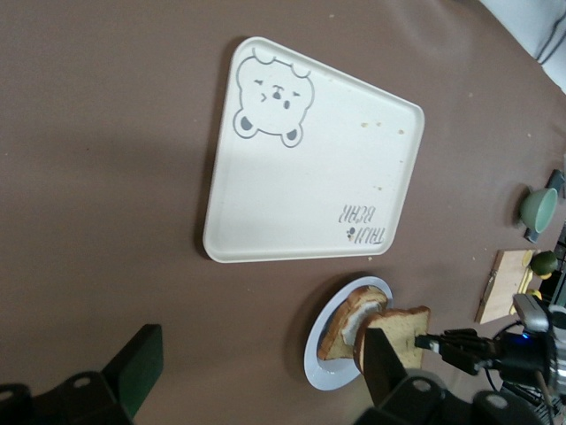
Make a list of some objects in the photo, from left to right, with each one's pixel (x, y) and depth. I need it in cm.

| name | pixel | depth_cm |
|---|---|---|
| white rectangular tray | [314, 159] | 48.0 |
| white oval plate | [322, 374] | 58.7 |
| wooden cutting board | [510, 274] | 106.9 |
| green bowl | [537, 211] | 95.2 |
| green avocado | [543, 263] | 111.5 |

